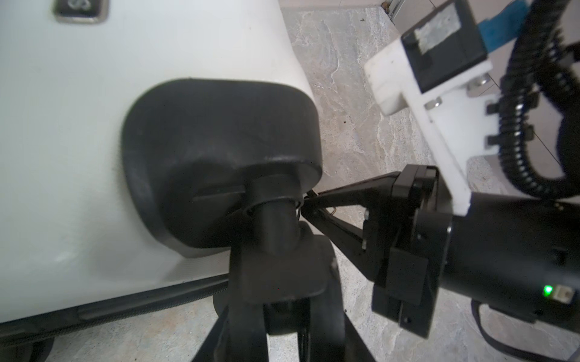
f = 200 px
distance from the surface at 235,84 to the corner wheel at 291,316 is roughly 3 inches
From the camera's viewpoint, the closer of the surface at 67,278 and the surface at 351,140 is the surface at 67,278.
As far as I can tell, the surface at 235,84 is 3 inches from the camera.
Relative to the camera, the surface at 461,160 sits at a depth of 4 inches.
In camera coordinates, the surface at 442,141 has a depth of 4 inches.
